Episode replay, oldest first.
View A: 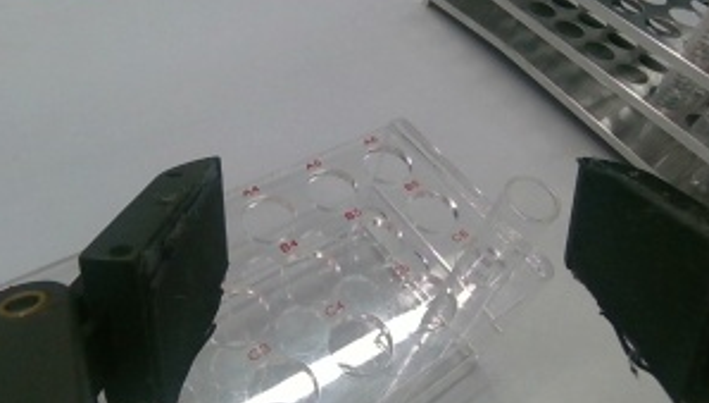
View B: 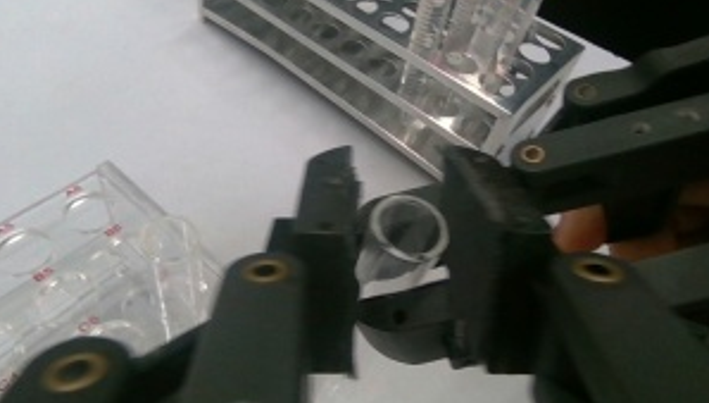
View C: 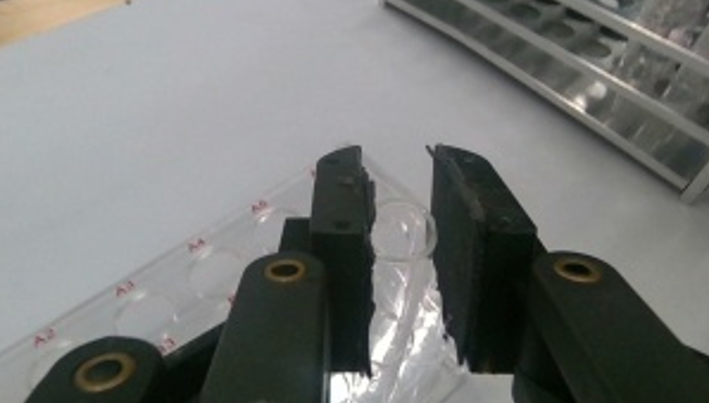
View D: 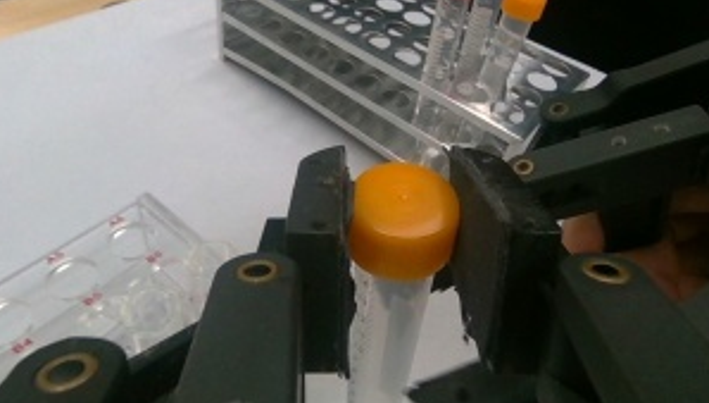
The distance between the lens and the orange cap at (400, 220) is 9.3 centimeters.
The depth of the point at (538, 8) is 26.1 centimeters.
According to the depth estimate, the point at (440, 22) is 27.4 centimeters from the camera.
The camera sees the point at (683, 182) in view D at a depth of 12.8 centimeters.
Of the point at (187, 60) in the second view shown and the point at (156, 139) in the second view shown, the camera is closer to the point at (156, 139) in the second view shown.
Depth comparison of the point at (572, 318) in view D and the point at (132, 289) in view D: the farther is the point at (132, 289) in view D.
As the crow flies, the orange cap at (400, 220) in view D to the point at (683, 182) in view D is 8.1 centimeters.
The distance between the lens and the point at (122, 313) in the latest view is 17.4 centimeters.
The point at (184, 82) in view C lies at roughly 32.0 centimeters from the camera.
